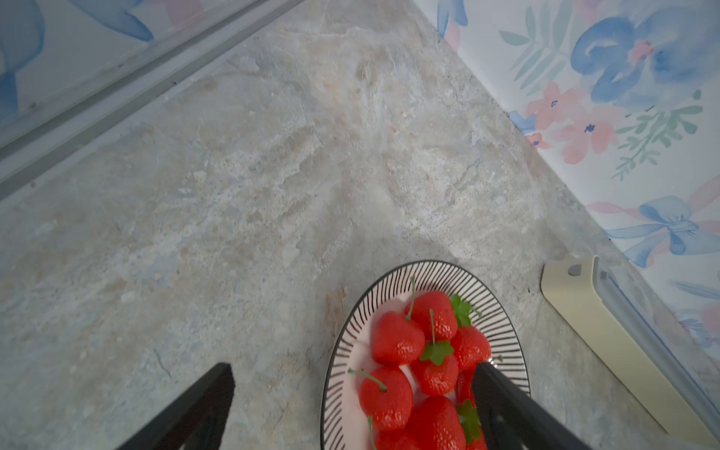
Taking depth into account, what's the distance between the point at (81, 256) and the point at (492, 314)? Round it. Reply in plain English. The real-world distance between the point at (81, 256) and the point at (492, 314) is approximately 31 centimetres.
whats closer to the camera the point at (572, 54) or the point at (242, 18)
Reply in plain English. Weighing the point at (572, 54) against the point at (242, 18) for camera distance, the nearer is the point at (242, 18).
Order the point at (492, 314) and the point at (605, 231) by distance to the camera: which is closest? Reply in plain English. Of the point at (605, 231) and the point at (492, 314), the one nearer the lens is the point at (492, 314).
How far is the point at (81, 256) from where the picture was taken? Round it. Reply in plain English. In this image, the depth of the point at (81, 256) is roughly 15 centimetres.
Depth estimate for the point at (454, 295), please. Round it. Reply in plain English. The distance from the camera to the point at (454, 295) is 22 centimetres.
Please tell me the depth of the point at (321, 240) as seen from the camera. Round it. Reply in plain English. The camera's distance to the point at (321, 240) comes out to 22 centimetres.
